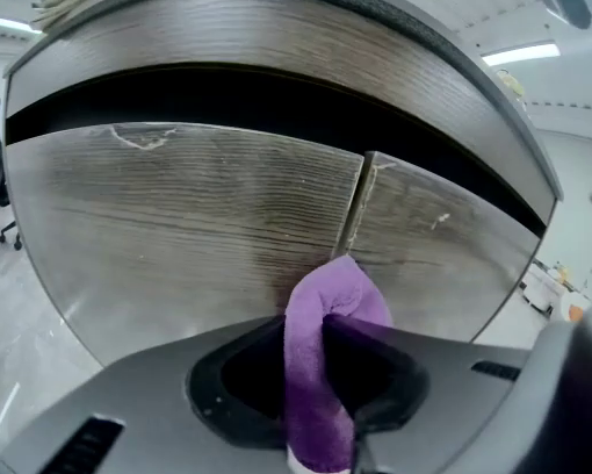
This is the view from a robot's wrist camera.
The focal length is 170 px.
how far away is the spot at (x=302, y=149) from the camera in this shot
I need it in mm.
Around 82 mm
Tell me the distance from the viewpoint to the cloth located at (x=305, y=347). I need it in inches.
Around 3.6 in
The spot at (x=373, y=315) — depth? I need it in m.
Around 0.106 m
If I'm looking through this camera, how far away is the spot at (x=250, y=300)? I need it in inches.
Around 4.9 in
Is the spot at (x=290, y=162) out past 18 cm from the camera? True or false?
False
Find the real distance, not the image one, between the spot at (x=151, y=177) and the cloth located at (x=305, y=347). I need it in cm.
Around 13.0 cm
